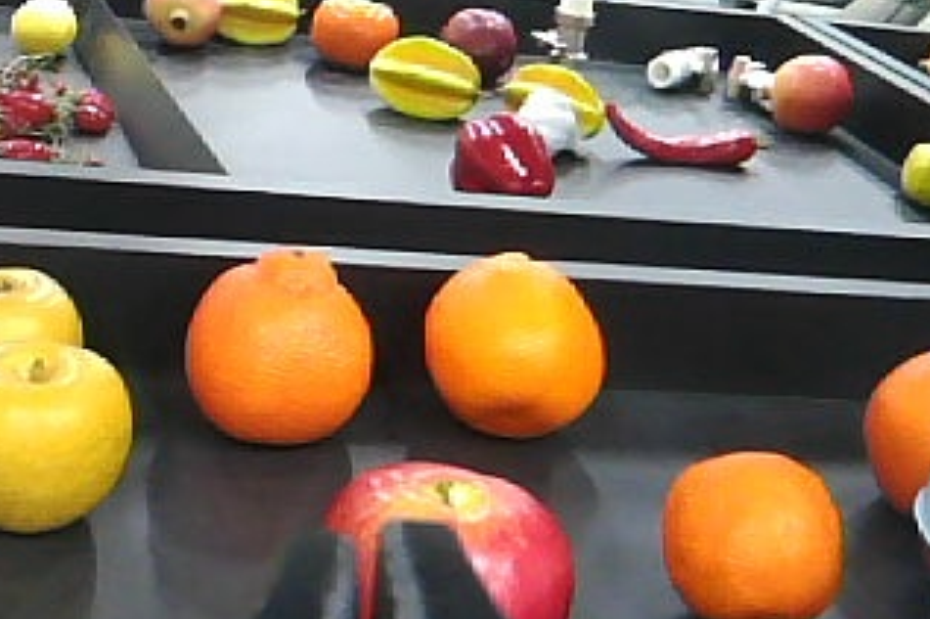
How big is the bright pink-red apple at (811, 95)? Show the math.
True size ≈ 7.7 cm
Edge pixels: (770, 95), (852, 95)
Size in the image = 852 − 770 = 82 px
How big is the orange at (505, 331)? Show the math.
True size ≈ 9.4 cm
Edge pixels: (472, 266), (554, 429)
Size in the image = √((554 − 472)² + (429 − 266)²) = 182 px
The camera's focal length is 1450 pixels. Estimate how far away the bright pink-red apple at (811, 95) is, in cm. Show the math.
Distance = focal length × true size / size in the image = 1450 × 7.7 / 82 = 136.2 cm
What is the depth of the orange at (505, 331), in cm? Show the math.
Distance = focal length × true size / size in the image = 1450 × 9.4 / 182 = 74.9 cm
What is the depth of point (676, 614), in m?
0.639
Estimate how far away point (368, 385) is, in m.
0.804
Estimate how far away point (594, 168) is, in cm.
125.5
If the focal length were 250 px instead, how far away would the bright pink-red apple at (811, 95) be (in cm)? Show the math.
Distance = focal length × true size / size in the image = 250 × 7.7 / 82 = 23.5 cm
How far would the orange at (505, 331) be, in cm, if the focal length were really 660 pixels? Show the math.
Distance = focal length × true size / size in the image = 660 × 9.4 / 182 = 34.1 cm
